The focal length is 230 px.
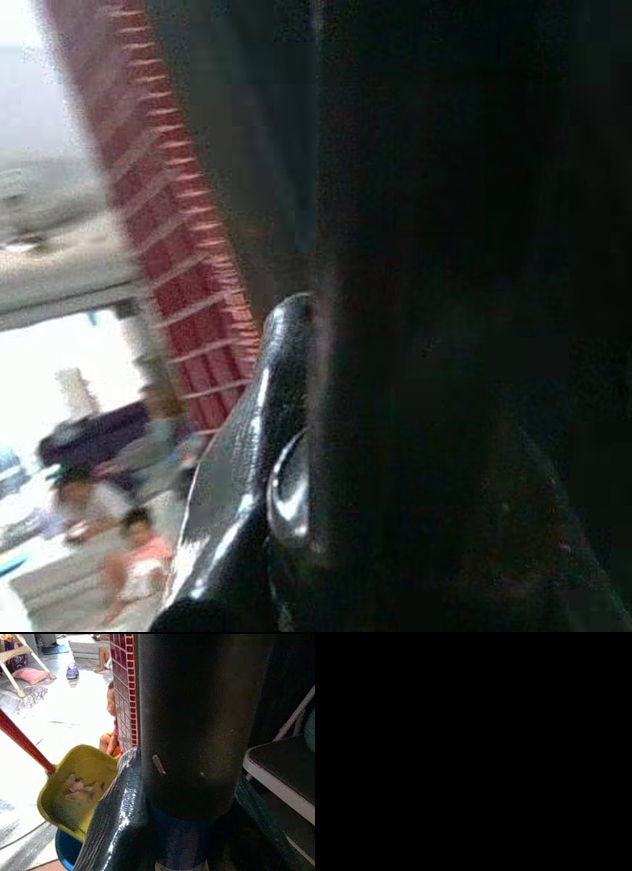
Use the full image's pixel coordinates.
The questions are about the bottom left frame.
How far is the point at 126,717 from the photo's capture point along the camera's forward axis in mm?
775

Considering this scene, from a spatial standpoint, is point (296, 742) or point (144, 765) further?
point (296, 742)

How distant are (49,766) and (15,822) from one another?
692 mm

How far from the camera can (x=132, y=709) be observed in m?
0.702

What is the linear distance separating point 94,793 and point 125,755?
0.730 meters

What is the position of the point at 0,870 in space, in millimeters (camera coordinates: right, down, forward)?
(-603, 451, 888)

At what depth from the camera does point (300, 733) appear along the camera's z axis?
88.2cm

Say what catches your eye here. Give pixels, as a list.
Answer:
- red handle [5,725]

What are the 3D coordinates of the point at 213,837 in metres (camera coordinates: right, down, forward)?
(0.016, 0.024, 0.068)

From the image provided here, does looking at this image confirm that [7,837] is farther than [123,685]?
Yes

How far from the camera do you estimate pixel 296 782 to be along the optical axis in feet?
2.177

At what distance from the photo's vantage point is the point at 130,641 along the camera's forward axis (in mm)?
565

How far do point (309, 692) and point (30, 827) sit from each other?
1274 millimetres

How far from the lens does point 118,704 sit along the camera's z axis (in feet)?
2.747

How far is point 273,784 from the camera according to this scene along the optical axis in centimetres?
69.2

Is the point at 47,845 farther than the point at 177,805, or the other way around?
the point at 47,845

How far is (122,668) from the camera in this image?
673 mm

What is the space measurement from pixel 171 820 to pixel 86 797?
74.7cm
